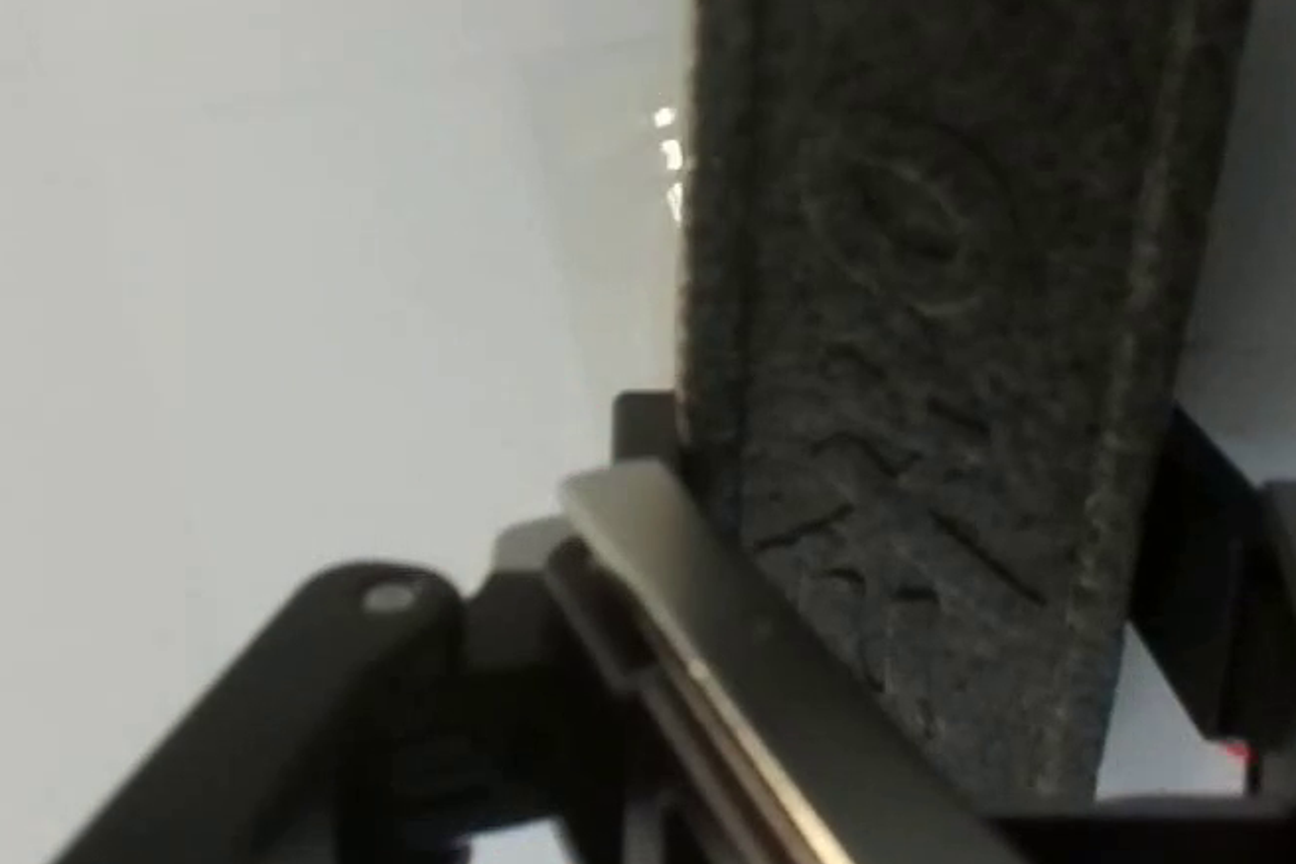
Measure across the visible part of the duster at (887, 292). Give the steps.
True span: about 4.9 cm
Endpoints: (683, 277), (1188, 315)
Span in the image = sqrt((1188 - 683)^2 + (315 - 277)^2) = 506 px
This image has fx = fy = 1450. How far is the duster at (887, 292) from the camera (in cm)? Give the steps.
Depth = focal length * true span / span in the image = 1450 * 4.9 / 506 = 14.0 cm
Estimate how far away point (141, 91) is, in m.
0.188
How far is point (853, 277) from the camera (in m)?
0.142
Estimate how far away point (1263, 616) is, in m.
0.130
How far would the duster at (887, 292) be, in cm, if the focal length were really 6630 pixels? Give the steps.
Depth = focal length * true span / span in the image = 6630 * 4.9 / 506 = 64.2 cm
